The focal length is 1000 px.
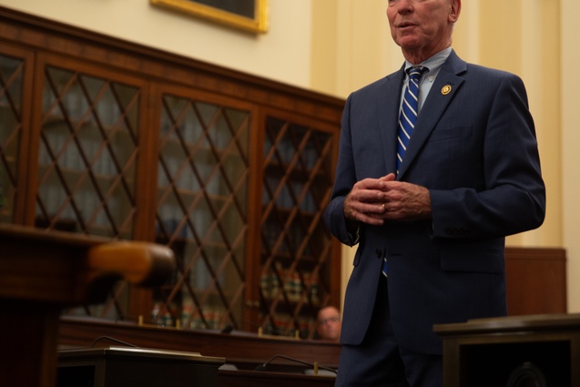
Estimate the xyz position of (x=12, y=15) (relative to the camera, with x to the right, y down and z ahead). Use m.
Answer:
(-1.68, -1.08, 6.07)

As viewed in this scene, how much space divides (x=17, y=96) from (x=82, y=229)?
895 millimetres

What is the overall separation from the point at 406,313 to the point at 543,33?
254 inches

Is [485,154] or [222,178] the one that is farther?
[222,178]

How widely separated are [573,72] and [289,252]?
8.49ft

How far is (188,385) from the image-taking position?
9.78 ft

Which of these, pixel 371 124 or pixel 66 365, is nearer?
pixel 371 124

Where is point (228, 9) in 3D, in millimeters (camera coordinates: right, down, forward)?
(-479, -1423, 7730)

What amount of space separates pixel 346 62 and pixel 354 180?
6.06m

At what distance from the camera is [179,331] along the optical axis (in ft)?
16.6

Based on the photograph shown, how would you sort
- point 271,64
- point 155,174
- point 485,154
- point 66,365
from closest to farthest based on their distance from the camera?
point 485,154, point 66,365, point 155,174, point 271,64

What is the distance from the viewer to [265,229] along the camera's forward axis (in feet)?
24.1

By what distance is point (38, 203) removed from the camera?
6090mm

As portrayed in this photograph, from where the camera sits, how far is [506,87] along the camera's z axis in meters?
2.25

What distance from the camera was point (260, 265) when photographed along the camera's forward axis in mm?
7253

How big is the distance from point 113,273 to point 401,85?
1.21m

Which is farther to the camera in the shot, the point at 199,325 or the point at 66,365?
the point at 199,325

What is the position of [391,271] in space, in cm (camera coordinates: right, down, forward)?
(22, 17, 217)

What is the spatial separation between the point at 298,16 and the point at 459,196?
250 inches

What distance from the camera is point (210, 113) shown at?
712 cm

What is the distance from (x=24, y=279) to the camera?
1.38 m

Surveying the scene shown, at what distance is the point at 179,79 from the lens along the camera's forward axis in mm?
6940

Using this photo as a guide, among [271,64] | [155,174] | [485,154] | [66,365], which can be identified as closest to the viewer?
[485,154]
